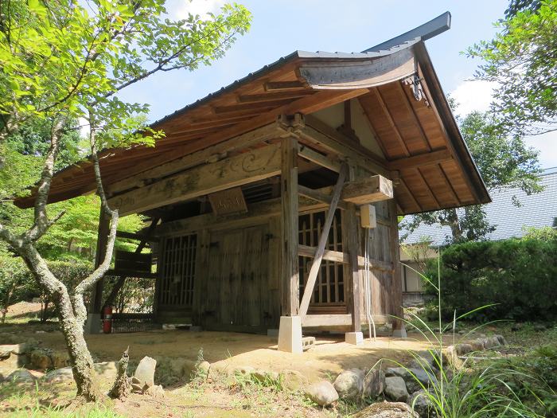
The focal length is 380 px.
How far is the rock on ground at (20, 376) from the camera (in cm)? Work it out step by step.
Endpoints: (5, 378), (35, 378)
Physical size ≈ 31.5 cm
Size in the image = 35 − 5 = 30 px
Depth = focal length × physical size ÷ size in the image = 380 × 31.5 ÷ 30 = 399.0 cm
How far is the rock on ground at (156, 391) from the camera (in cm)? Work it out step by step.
Endpoints: (145, 391), (164, 391)
Physical size ≈ 18.5 cm
Size in the image = 164 − 145 = 19 px
Depth = focal length × physical size ÷ size in the image = 380 × 18.5 ÷ 19 = 370.0 cm
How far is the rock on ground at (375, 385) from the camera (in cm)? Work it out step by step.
Endpoints: (373, 369), (373, 398)
Physical size ≈ 28.8 cm
Size in the image = 398 − 369 = 29 px
Depth = focal length × physical size ÷ size in the image = 380 × 28.8 ÷ 29 = 377.4 cm
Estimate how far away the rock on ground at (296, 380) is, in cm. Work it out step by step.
Endpoints: (282, 380), (308, 380)
Physical size ≈ 24.9 cm
Size in the image = 308 − 282 = 26 px
Depth = focal length × physical size ÷ size in the image = 380 × 24.9 ÷ 26 = 363.9 cm
